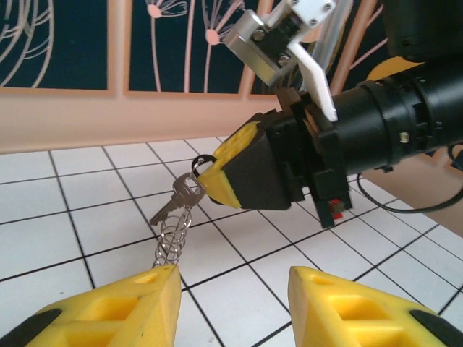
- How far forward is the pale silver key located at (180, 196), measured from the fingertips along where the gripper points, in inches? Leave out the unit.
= 4.7
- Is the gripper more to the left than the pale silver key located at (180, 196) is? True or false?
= false
